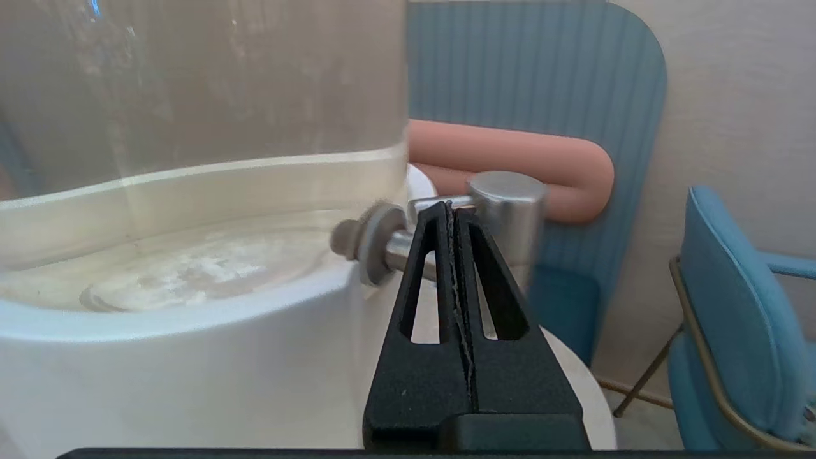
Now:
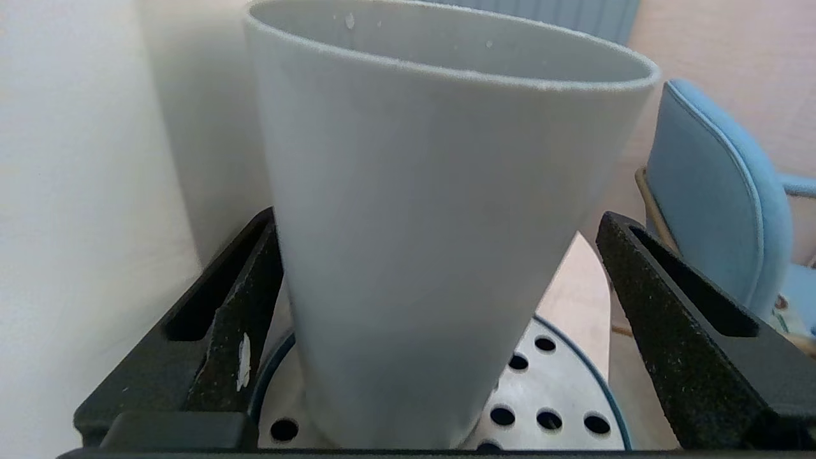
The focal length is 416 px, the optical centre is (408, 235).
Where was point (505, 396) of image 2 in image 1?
out of view
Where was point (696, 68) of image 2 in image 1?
[721, 164]
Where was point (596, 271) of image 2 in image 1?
[607, 422]
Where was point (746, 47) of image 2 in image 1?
[768, 146]
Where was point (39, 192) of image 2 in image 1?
out of view
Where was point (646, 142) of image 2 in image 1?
[679, 228]
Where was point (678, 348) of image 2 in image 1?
on the gripper
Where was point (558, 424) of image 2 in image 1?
out of view
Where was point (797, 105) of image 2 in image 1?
out of view
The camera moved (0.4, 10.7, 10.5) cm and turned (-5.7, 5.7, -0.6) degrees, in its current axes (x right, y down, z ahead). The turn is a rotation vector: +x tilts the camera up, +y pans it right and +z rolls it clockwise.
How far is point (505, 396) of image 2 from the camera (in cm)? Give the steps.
In image 1: out of view, so can't triangulate
Estimated depth ≈ 14.4 cm
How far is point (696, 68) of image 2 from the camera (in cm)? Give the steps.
In image 1: (721, 164)
Lens distortion: small
Without the rotation = (721, 164) rotated by (5.7, -5.7, 0.6) degrees = (667, 130)
Disparity in y = 130 - 68 = 62 px
Pixels from centre = 130 - 235 = -105 px
Depth = (focal length · move down - pixels from centre · move ahead) / disparity = (416 · 10.7 - (-105) · 10.5) / 62 = (4451.2 - (-1102.5)) / 62 = 5553.7 / 62 = 89.6 cm
